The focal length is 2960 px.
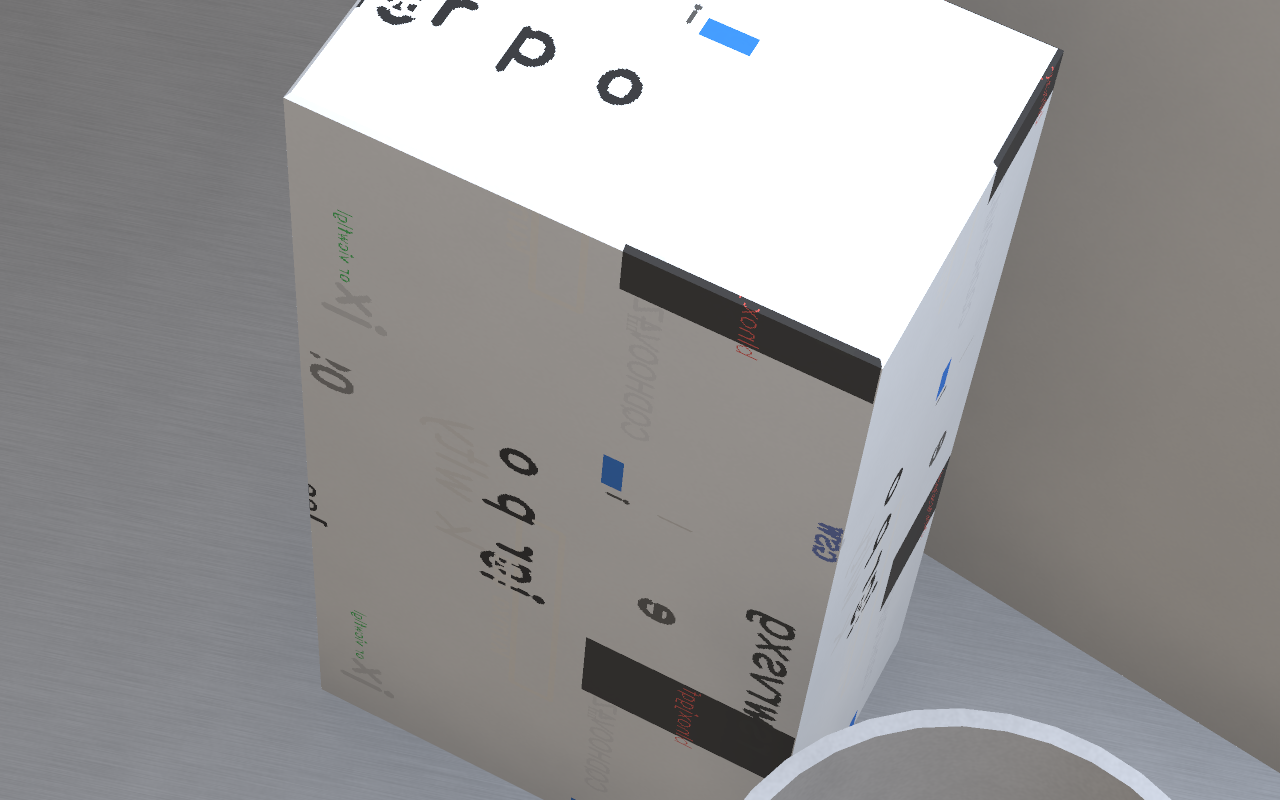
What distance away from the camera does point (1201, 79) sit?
0.44 m

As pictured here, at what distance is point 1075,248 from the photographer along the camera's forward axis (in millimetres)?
491

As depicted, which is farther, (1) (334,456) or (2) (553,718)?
(2) (553,718)

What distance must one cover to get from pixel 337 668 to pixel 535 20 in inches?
6.75

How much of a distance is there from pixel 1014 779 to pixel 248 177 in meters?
0.25

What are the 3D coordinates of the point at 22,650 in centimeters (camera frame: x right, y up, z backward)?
(-11.8, -4.8, -56.4)

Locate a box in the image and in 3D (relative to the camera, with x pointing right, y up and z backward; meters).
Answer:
(640,362), at (0.000, 0.005, -0.422)

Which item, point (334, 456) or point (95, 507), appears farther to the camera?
point (95, 507)

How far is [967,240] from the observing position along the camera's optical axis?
41.8cm

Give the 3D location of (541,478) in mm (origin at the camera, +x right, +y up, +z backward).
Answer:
(-15, -12, -461)

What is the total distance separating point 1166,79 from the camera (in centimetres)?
44.9

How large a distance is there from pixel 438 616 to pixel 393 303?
9.0 centimetres

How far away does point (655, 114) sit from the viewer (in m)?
0.41

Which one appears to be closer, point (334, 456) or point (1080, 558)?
point (334, 456)

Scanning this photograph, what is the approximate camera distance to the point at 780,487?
0.43m

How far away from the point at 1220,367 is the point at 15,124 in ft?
0.91

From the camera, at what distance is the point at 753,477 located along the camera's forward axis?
43.1 centimetres

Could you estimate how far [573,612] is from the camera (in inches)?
19.29
